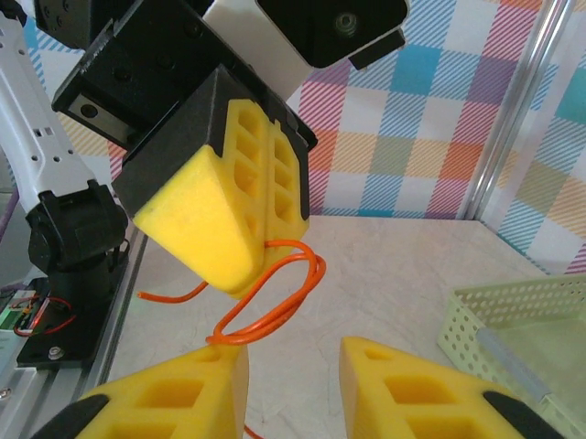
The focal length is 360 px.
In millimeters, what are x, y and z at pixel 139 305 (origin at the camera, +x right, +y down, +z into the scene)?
(-188, 107, 451)

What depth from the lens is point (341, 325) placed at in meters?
0.469

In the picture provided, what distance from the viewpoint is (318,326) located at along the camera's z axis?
1.510ft

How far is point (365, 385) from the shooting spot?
0.220ft

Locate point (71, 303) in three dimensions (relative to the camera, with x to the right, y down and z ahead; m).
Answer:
(-0.246, 0.094, 0.405)

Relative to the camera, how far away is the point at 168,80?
0.132 metres

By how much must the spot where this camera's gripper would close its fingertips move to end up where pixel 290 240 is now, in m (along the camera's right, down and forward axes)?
(-0.001, -0.029, 0.024)

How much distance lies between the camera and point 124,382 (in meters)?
0.069

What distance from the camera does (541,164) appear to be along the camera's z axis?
2.325ft

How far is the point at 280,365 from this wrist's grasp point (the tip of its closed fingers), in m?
0.333

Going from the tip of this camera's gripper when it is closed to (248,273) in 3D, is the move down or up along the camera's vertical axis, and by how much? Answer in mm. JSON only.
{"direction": "up", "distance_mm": 21}

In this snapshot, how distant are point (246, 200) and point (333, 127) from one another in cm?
64.9

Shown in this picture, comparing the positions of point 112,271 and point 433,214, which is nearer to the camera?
point 112,271

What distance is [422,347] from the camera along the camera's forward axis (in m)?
0.451

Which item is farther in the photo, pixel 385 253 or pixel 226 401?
pixel 385 253

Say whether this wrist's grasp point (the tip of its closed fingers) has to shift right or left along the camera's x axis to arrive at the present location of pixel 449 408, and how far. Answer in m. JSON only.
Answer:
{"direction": "right", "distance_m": 0.025}

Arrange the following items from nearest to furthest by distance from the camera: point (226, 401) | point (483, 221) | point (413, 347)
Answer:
point (226, 401), point (413, 347), point (483, 221)

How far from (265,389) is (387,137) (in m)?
0.565

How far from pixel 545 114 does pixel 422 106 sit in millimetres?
236

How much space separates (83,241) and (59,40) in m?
0.200

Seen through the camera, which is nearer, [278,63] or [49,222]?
[278,63]

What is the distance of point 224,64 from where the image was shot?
0.431 feet

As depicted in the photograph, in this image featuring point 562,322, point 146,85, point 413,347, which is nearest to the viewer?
point 146,85

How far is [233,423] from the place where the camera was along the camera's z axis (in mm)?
74

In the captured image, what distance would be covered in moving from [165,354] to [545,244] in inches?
27.98

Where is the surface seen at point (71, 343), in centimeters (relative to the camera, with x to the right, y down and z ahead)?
(-22.9, 13.0, 37.7)
